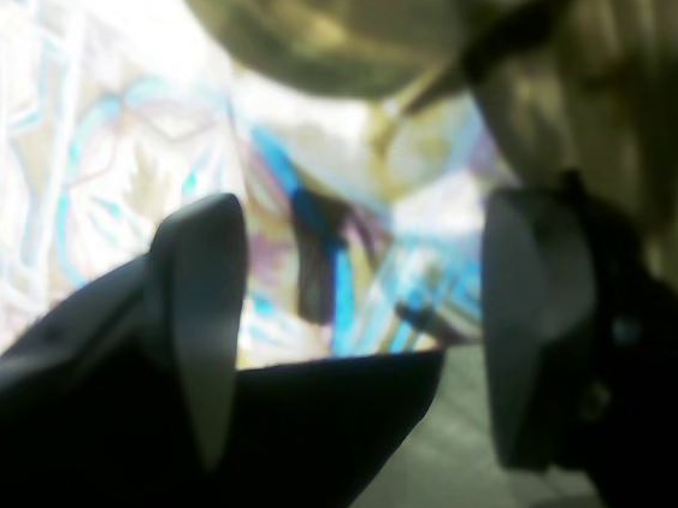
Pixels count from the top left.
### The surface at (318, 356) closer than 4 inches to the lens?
no

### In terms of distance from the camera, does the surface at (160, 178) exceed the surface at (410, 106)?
yes

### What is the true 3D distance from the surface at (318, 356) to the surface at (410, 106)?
2.4 inches

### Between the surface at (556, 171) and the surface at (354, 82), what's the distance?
1.6 inches

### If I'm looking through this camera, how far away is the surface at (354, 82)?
4.7 inches

